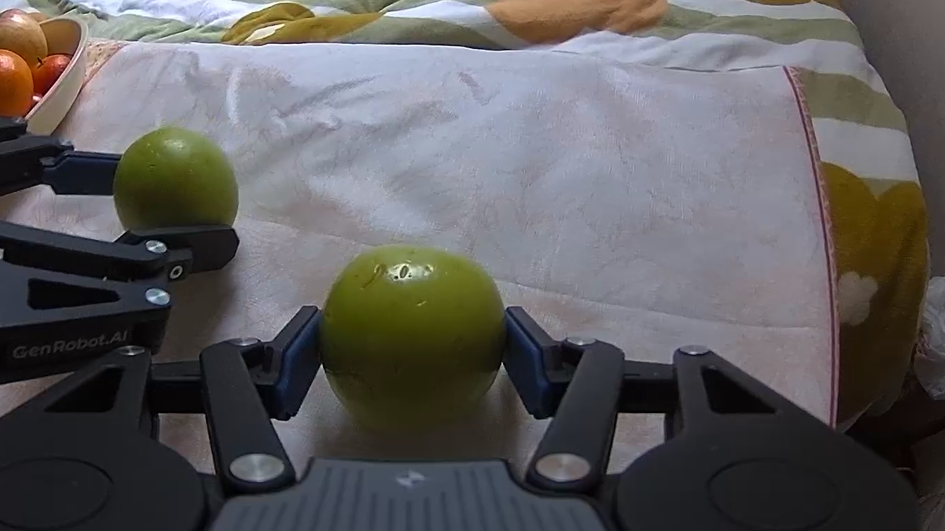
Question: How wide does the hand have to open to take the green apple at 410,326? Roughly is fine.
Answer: To fit around the green apple at 410,326, the fingers should spread 0.05m.

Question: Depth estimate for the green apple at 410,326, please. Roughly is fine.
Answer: The depth of the green apple at 410,326 is 0.12m.

